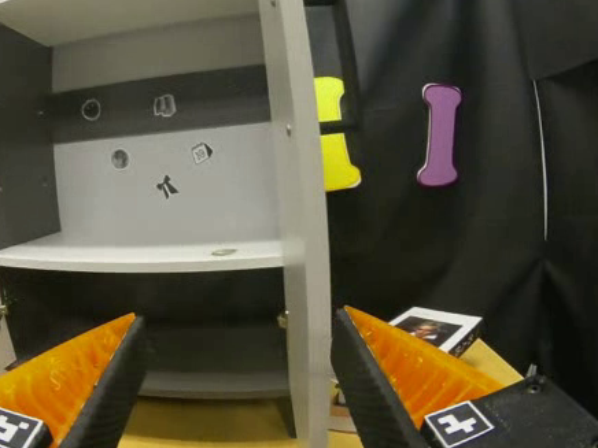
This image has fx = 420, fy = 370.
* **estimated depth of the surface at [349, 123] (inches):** 34.5
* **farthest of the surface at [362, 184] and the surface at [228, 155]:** surface at [362, 184]
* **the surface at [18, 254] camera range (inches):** 19.8
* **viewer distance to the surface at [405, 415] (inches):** 3.5
